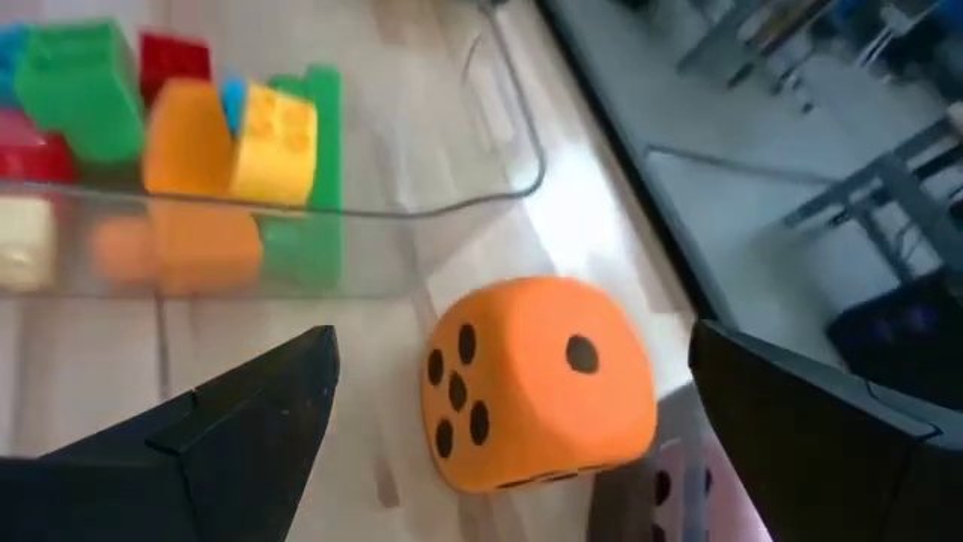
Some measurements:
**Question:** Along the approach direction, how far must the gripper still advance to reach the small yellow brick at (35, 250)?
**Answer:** About 2.7 inches.

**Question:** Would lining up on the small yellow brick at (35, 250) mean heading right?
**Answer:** No.

